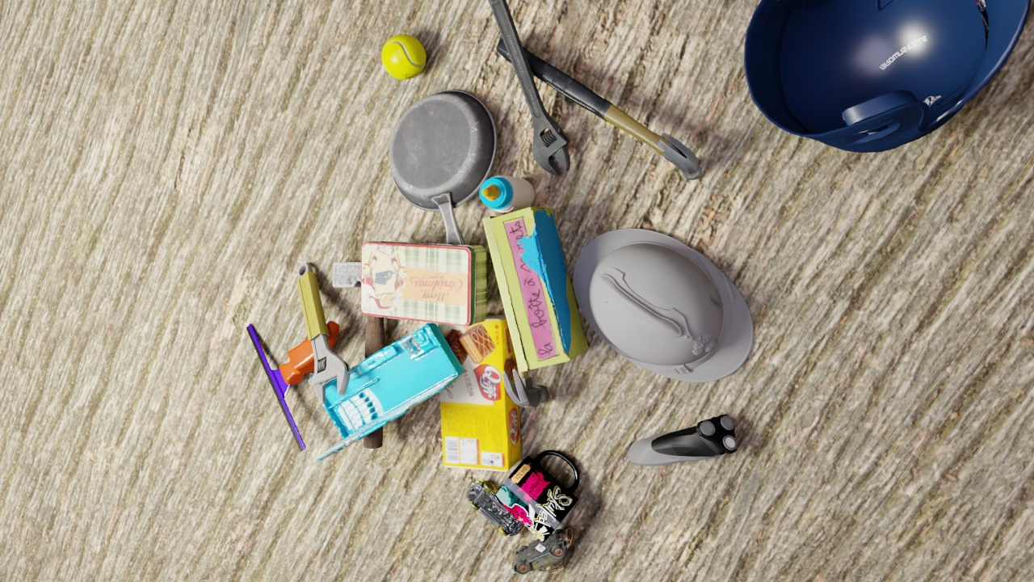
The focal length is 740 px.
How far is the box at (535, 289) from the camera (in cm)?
105.0
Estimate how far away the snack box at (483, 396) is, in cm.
112.8
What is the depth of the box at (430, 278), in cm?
107.8
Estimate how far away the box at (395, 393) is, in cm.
107.7
